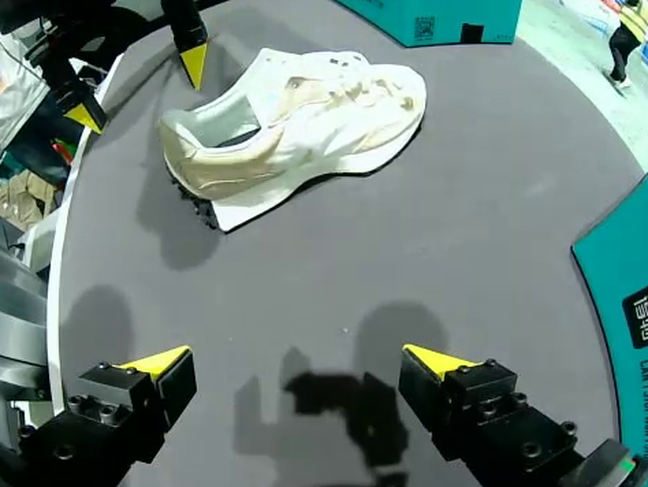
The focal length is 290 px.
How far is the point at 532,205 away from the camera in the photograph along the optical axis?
259mm

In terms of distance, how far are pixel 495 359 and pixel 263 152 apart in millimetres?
260

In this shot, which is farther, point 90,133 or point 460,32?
point 90,133

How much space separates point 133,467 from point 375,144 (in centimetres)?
40.7

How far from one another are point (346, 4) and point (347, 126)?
0.52 meters

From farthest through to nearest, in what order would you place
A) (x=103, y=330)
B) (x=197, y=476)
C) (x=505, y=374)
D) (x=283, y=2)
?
(x=283, y=2), (x=103, y=330), (x=197, y=476), (x=505, y=374)

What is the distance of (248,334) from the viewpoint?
233mm

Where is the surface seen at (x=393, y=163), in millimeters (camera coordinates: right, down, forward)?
(74, -85, 295)

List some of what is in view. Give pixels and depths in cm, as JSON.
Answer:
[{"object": "shoe", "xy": [305, 125], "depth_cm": 22.4}]

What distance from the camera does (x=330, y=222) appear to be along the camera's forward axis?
272 mm

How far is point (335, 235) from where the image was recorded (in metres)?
0.27

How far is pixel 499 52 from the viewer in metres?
0.40

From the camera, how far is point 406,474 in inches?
6.70

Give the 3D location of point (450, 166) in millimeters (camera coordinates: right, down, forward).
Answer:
(139, -84, 288)

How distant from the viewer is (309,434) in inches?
7.60

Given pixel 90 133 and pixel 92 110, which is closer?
pixel 92 110

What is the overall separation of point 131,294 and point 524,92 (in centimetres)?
62.3

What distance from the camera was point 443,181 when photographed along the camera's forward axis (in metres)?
0.28
